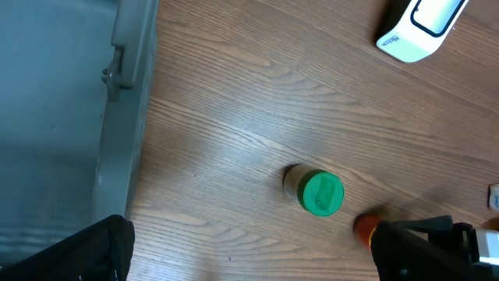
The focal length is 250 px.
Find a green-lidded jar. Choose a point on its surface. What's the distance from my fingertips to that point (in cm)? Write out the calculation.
Where the fingertips would meet: at (248, 230), depth: about 9.5 cm
Green-lidded jar: at (313, 186), depth: about 36.0 cm
Forward = object depth - fingertip depth = 36.0 - 9.5 = 26.5 cm
Right of the fingertips: about 8.9 cm
Down from the fingertips: about 3.0 cm
Total distance = sqrt(forward^2 + right^2 + down^2) = sqrt(26.5^2 + 8.9^2 + 3.0^2) = 28.1 cm
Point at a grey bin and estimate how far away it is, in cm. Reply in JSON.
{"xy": [73, 116], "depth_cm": 35.9}
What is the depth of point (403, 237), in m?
0.078
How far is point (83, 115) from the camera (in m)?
0.361
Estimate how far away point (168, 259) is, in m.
0.406
